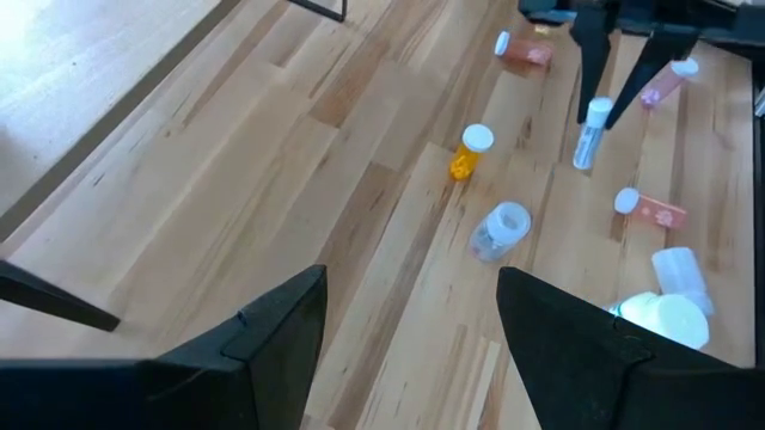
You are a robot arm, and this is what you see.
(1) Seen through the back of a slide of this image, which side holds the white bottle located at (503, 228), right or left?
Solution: Left.
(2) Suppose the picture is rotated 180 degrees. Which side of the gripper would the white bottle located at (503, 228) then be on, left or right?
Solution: Left.
